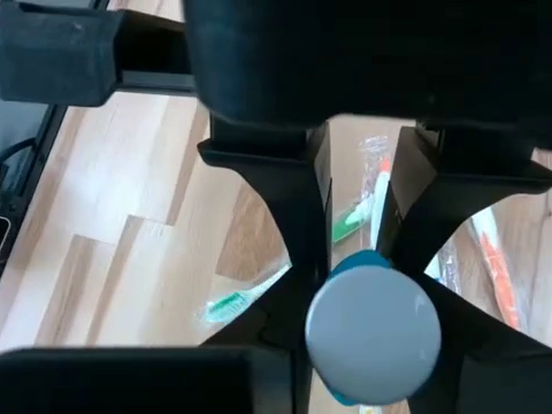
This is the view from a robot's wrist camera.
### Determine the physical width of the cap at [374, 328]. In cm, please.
2.3cm

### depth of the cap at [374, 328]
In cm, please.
6.5cm

